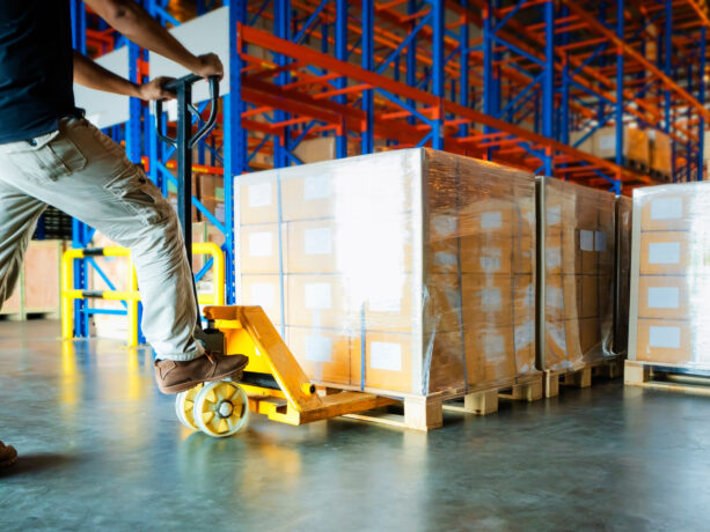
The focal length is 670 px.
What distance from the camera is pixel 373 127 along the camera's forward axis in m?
8.65

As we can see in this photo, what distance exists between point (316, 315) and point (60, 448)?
1.40 meters

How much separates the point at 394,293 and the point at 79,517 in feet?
5.77

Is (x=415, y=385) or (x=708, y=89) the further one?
(x=708, y=89)

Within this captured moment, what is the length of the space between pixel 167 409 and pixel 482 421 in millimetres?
1713

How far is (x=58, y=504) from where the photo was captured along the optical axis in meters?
2.22

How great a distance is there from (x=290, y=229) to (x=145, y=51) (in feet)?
14.5

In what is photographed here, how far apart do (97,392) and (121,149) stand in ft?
8.03

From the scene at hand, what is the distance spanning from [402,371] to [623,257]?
9.39 feet

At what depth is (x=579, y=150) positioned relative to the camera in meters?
11.1

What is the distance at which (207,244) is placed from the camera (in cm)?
598

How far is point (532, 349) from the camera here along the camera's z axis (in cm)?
406

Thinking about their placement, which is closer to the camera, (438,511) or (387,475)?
(438,511)

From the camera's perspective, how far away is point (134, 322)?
6971 mm

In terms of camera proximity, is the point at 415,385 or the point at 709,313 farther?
the point at 709,313

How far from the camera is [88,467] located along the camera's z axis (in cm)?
265

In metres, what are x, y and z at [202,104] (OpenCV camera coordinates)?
(-1.51, -1.60, 6.77)

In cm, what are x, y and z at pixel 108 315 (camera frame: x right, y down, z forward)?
(-283, 57, 791)

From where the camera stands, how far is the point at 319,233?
3.70 meters

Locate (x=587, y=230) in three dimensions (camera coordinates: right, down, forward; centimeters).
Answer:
(168, -25, 477)

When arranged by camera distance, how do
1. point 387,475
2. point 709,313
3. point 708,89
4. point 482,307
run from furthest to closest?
point 708,89
point 709,313
point 482,307
point 387,475

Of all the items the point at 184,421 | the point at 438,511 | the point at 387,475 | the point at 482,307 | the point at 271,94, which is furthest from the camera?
the point at 271,94

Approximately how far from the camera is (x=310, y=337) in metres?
3.76
